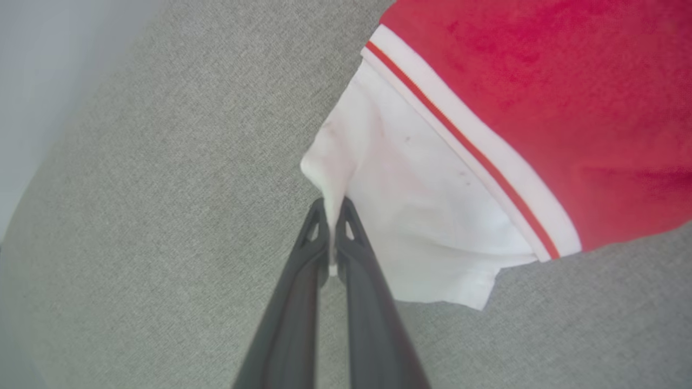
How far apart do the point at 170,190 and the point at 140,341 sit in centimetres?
11.6

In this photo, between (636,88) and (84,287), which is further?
(84,287)

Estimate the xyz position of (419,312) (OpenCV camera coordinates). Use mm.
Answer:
(42, 72, 147)

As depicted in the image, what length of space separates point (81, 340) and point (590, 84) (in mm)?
383

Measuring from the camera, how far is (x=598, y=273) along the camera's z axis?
0.13 m

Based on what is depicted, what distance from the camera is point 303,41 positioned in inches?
6.26

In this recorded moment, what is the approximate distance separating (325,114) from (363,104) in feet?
0.08

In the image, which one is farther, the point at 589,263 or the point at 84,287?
the point at 84,287

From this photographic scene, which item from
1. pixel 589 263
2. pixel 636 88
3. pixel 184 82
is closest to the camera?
pixel 636 88

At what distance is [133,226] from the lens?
186mm

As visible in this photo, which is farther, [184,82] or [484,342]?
[184,82]

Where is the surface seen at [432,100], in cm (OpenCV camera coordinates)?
(4.7, -4.5, 13.9)

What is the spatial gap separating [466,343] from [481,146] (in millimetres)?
108

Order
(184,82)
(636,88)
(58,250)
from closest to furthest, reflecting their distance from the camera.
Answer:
1. (636,88)
2. (184,82)
3. (58,250)

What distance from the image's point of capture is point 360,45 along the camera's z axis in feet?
0.49

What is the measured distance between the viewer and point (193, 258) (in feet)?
0.57

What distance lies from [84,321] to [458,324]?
0.917ft

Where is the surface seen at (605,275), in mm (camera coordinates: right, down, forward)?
(136, 47, 130)

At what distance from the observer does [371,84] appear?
0.481ft

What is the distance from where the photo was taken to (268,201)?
0.16 metres

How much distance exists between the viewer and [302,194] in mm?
158

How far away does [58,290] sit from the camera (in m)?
0.21

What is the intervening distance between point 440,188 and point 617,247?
0.10 metres
